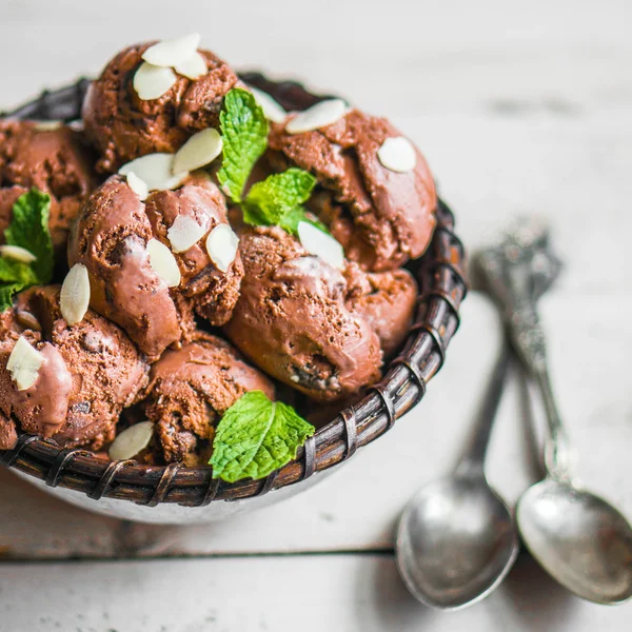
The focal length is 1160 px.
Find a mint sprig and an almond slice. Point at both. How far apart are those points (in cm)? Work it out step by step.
Mint sprig: pixel (242, 161), depth ≈ 30.8 cm
Almond slice: pixel (155, 172), depth ≈ 30.3 cm
Difference across the image ≈ 2.3 cm
Depth difference = 30.8 − 30.3 = 0.5 cm
Straight-line distance = √(difference across the image² + depth difference²) = √(2.3² + 0.5²) = 2.4 cm
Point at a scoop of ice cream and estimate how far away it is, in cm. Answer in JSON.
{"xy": [136, 271], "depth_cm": 28.4}
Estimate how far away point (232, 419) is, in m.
0.290
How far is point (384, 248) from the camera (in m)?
0.319
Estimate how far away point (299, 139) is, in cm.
31.4
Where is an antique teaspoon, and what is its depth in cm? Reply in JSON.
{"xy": [465, 507], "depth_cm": 33.7}
